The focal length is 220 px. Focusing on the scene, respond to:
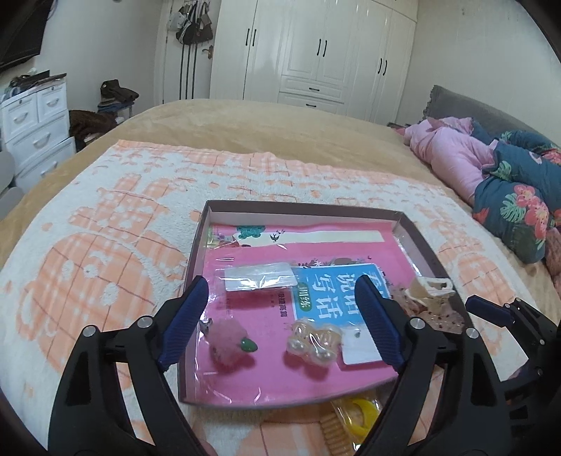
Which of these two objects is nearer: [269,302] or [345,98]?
[269,302]

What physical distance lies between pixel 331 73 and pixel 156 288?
104.84 inches

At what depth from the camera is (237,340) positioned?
142 mm

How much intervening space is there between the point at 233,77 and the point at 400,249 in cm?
248.2

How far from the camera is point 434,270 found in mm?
239

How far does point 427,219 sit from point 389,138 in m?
0.970

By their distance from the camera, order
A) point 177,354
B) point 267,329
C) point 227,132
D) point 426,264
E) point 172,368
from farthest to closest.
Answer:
point 227,132 > point 426,264 > point 267,329 > point 172,368 > point 177,354

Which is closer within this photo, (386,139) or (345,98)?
(386,139)

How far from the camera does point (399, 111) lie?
7.424 ft

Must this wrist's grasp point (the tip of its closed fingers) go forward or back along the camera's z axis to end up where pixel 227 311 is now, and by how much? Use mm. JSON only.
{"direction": "forward", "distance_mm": 59}

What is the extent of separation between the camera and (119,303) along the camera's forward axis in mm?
161

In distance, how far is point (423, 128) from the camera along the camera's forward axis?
89.3 cm

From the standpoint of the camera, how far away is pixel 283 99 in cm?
219.9

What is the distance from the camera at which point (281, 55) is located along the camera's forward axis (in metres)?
1.864

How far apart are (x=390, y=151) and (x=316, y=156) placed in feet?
1.606

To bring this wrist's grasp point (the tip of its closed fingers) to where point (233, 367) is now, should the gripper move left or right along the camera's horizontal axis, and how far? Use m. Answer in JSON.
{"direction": "left", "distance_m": 0.039}

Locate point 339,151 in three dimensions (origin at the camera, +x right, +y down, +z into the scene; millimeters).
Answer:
(190, -228, 643)

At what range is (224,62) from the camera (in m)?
1.852

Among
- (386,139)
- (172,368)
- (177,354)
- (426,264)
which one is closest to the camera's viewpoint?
(177,354)

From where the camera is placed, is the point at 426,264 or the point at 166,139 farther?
the point at 166,139

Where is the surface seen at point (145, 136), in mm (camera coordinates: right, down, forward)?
(-419, -271, 536)

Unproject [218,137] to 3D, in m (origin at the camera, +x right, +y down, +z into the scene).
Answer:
(-0.177, -0.245, 0.567)

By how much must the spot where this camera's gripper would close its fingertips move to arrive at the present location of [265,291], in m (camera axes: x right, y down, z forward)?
(-0.015, 0.035, 0.083)

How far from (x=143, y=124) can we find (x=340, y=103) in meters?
2.285

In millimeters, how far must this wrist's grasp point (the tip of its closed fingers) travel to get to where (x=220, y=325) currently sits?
66

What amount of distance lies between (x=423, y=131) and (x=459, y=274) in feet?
3.134

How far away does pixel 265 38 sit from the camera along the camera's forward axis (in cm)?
171.5
